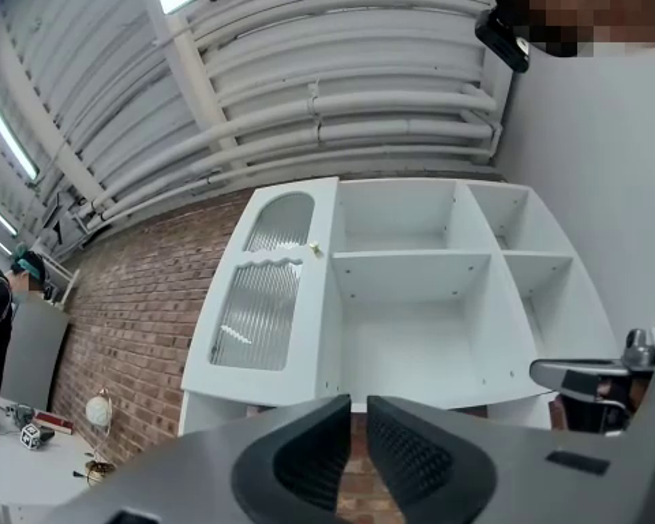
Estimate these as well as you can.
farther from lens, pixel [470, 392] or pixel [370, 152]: pixel [370, 152]
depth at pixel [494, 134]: 90 cm
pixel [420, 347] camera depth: 52 cm
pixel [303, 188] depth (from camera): 66 cm
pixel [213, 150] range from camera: 140 cm
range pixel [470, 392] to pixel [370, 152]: 128 cm
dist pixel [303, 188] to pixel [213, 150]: 123 cm
